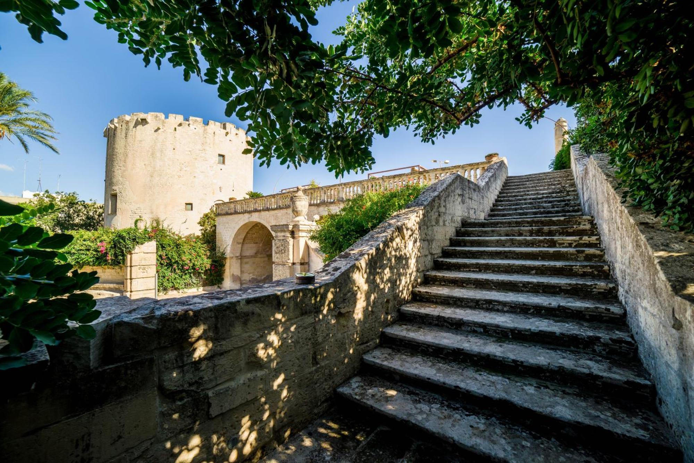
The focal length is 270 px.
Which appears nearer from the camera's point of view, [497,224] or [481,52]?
[481,52]

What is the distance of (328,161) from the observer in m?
2.36

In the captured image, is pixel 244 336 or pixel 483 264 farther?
pixel 483 264

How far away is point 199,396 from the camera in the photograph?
151 cm

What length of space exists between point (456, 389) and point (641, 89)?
79.6 inches

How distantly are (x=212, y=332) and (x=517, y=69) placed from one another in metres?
2.58

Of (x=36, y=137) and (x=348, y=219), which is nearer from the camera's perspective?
(x=348, y=219)

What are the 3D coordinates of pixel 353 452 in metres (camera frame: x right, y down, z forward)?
(0.04, 1.39, 1.71)

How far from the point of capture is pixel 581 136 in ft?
19.8

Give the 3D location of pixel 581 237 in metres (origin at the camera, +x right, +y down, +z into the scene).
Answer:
(3.09, 0.07, 3.59)

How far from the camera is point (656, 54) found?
1.33 metres

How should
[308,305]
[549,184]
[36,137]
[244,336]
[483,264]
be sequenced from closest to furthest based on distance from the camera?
1. [244,336]
2. [308,305]
3. [483,264]
4. [549,184]
5. [36,137]

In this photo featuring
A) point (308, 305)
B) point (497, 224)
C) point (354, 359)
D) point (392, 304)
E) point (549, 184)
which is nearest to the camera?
point (308, 305)

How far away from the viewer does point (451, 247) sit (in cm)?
435

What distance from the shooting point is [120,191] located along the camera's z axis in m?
18.6

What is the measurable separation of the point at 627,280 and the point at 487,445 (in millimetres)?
1747

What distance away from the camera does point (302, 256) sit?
6391 millimetres

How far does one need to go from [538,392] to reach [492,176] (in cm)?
653

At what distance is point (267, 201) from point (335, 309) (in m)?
13.1

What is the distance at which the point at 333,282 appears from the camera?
2209 mm

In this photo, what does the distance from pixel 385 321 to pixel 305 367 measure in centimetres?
105

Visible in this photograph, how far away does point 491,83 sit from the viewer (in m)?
2.36

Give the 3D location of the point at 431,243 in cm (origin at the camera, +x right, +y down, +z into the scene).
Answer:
(122, 17, 392)
